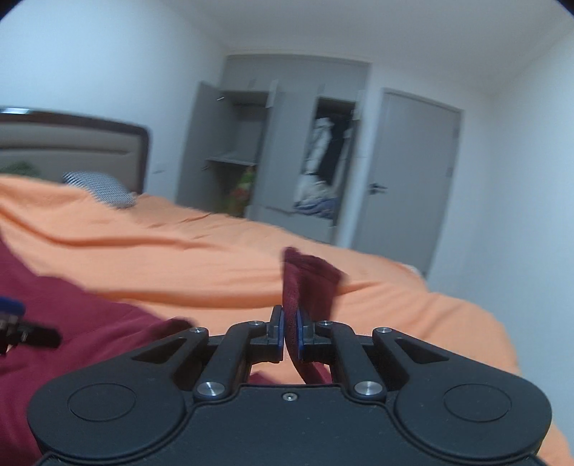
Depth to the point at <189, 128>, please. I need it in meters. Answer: 2.64
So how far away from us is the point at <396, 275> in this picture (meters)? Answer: 1.20
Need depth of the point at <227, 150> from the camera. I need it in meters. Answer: 3.44
